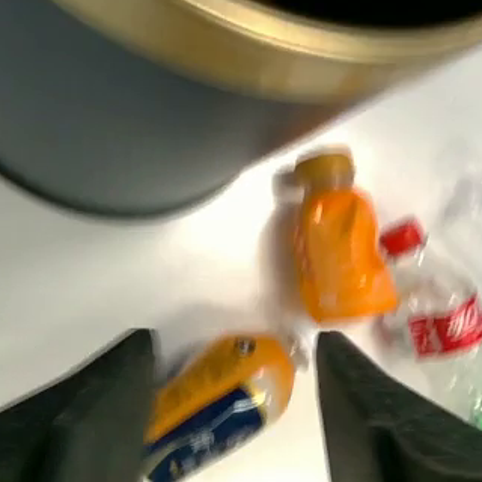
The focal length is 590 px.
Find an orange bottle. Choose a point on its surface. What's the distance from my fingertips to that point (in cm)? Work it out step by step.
Where the fingertips would meet: at (232, 340), depth ≈ 14.9 cm
Orange bottle: at (344, 274), depth ≈ 37.3 cm
Forward = object depth − fingertip depth = 37.3 − 14.9 = 22.4 cm
Right of the fingertips ≈ 6.2 cm
Down from the fingertips ≈ -1.7 cm
Straight-line distance = √(forward² + right² + down²) = √(22.4² + 6.2² + (-1.7)²) = 23.3 cm
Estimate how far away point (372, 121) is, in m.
0.452
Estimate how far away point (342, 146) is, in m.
0.441
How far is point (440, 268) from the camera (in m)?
0.472
